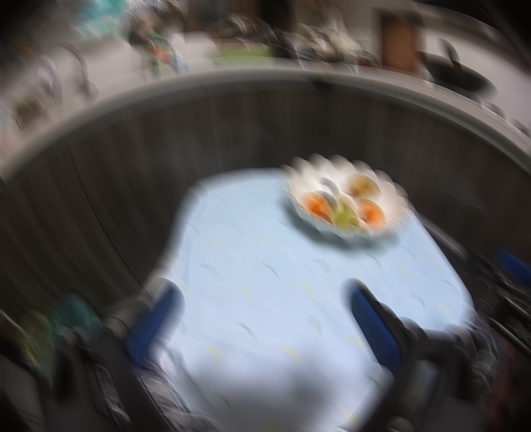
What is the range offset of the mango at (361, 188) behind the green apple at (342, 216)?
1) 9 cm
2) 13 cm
1
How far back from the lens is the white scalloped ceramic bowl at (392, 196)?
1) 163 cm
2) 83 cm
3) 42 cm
3
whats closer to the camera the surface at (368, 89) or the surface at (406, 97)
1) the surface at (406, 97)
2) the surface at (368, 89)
1
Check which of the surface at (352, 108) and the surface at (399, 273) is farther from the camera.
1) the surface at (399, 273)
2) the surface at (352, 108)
2
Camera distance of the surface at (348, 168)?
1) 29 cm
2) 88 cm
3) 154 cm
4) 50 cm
4
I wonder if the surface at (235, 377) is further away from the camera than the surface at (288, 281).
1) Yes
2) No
2
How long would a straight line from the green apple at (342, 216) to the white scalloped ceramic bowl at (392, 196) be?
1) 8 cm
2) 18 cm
2
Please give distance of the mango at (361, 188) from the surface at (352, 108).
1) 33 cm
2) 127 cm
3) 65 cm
1
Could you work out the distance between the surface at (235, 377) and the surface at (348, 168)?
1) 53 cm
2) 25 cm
1
